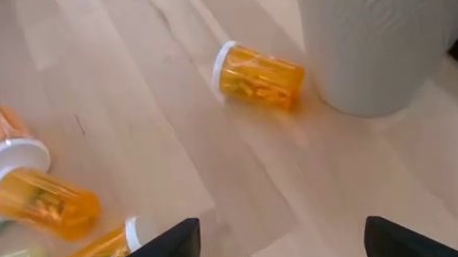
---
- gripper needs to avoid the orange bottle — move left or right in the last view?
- Right.
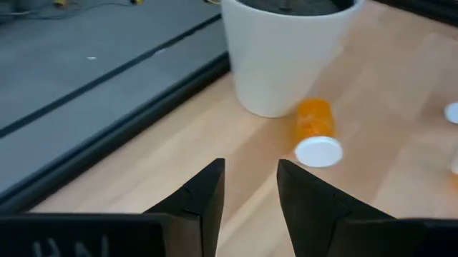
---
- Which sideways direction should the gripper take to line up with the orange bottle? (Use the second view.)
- Right.
